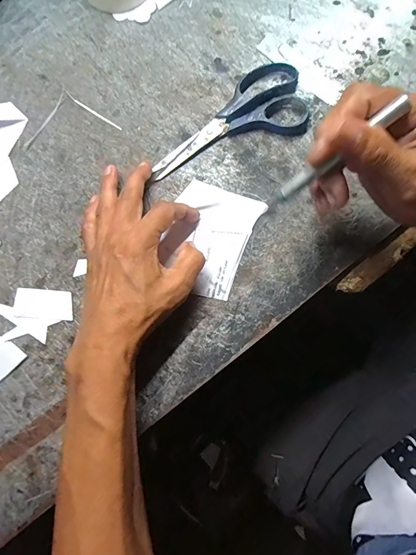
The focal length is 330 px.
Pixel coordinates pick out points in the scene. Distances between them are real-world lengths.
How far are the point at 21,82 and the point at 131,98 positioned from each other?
0.396ft

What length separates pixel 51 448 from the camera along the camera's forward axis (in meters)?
0.28

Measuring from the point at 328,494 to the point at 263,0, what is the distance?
0.62 m

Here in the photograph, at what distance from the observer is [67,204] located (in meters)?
0.32

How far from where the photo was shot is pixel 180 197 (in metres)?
0.32

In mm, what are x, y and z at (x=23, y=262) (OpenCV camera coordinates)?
(-170, -15, 315)

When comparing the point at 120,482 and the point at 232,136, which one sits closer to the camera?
the point at 120,482

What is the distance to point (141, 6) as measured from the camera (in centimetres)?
35.8

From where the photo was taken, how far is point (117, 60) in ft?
1.14

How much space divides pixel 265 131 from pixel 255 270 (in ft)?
0.47

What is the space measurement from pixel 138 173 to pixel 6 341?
0.611 ft

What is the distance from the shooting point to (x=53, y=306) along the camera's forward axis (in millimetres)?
304

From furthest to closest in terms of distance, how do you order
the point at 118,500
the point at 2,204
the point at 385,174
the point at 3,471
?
1. the point at 2,204
2. the point at 3,471
3. the point at 118,500
4. the point at 385,174

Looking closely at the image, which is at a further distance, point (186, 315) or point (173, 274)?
point (186, 315)

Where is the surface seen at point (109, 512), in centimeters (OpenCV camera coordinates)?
(-6.3, 15.0, 22.8)

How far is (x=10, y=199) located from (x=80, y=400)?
212 millimetres

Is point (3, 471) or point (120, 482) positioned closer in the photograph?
point (120, 482)

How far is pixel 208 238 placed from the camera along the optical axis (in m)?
0.31

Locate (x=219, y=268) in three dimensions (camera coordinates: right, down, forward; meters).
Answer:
(0.011, -0.009, 0.300)

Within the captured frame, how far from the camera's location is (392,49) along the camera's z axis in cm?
32.3

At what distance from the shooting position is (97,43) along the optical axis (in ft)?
1.16

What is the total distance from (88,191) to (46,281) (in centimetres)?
9.4

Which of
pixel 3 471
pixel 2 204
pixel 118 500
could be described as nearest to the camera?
pixel 118 500
